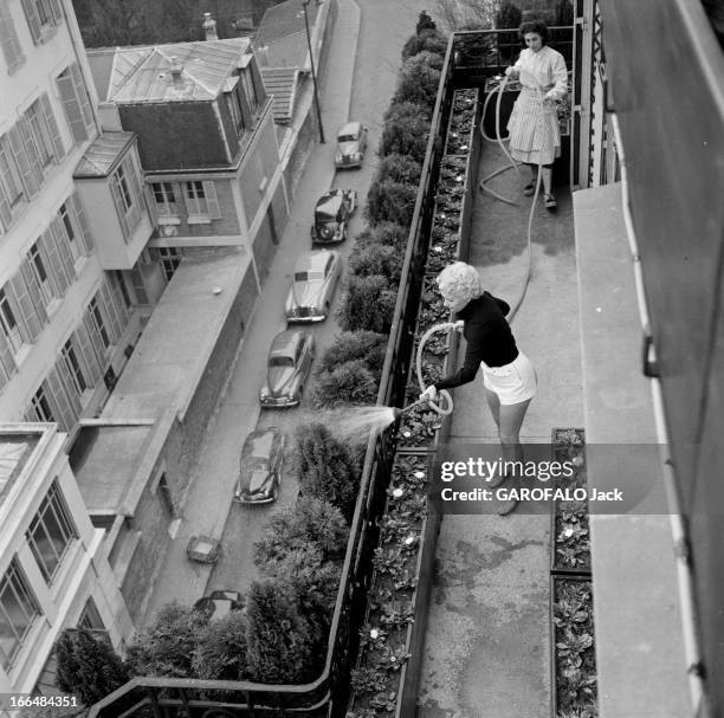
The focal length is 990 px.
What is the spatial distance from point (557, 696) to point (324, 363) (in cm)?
683

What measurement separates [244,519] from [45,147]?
1126cm

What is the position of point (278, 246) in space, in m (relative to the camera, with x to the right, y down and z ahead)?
(-3.09, -4.17, 36.75)

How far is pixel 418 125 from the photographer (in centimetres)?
1891

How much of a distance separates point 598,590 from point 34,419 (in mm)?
21208

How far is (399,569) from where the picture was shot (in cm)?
994

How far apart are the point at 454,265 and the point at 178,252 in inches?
960

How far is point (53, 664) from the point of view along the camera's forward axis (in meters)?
17.2

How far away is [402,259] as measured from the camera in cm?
1561

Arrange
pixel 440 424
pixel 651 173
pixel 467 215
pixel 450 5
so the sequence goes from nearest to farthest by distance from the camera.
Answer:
pixel 651 173, pixel 440 424, pixel 467 215, pixel 450 5

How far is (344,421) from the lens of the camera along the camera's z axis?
40.9ft

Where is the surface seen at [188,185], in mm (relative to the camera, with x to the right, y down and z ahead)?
(-5406, -5424, 30906)

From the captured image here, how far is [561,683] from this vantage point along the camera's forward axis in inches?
332

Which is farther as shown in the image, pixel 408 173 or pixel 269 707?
pixel 408 173

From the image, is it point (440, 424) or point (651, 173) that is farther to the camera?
point (440, 424)

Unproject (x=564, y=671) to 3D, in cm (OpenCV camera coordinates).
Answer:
(174, 268, 852)

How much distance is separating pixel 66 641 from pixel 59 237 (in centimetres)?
1757

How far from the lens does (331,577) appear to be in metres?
10.5

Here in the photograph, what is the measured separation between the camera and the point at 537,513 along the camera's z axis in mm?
10672

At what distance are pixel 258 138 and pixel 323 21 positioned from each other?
18.7 meters

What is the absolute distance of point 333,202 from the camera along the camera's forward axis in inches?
1465

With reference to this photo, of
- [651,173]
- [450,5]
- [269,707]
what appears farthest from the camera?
[450,5]

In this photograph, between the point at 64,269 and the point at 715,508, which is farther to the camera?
the point at 64,269
